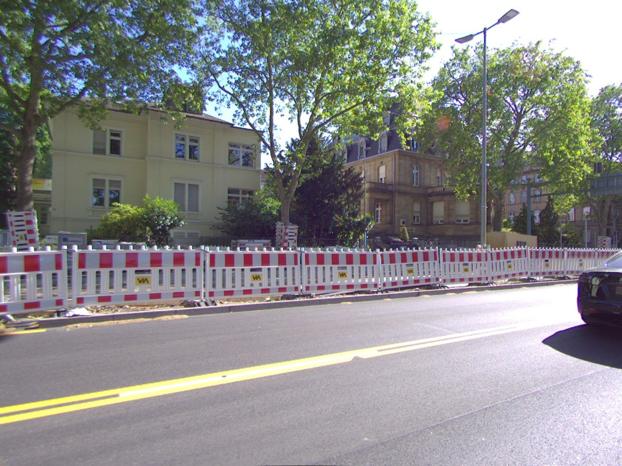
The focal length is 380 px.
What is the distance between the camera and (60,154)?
25.1 meters

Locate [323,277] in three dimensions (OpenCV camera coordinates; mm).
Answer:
(582, 2013, 18126)

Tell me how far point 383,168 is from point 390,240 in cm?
1817

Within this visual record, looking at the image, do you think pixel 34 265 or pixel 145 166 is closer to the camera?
pixel 34 265

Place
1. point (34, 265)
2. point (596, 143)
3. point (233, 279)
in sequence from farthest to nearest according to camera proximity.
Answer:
point (596, 143) → point (233, 279) → point (34, 265)

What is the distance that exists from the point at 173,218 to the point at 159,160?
5.75 m

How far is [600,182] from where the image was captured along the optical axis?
1285 inches

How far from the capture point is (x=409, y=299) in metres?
9.09

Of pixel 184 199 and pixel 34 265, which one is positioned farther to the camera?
pixel 184 199

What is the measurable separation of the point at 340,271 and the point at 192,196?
1310 centimetres

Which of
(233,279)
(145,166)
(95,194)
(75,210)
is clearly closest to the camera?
(233,279)

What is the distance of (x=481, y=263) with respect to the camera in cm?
1177

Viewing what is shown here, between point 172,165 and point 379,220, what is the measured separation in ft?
76.8

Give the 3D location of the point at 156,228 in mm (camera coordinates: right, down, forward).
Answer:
(-9501, -233, 23407)

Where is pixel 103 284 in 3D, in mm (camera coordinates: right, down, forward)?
(-8209, 1954, 15021)

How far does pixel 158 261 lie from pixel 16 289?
978 centimetres

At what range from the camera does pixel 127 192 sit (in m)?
27.3

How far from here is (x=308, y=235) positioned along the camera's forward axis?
3029 centimetres

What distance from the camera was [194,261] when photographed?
7.31 metres

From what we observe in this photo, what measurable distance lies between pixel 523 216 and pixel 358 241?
80.5 feet

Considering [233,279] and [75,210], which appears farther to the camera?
[75,210]

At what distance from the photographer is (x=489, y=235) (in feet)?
93.2

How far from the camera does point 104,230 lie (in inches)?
856
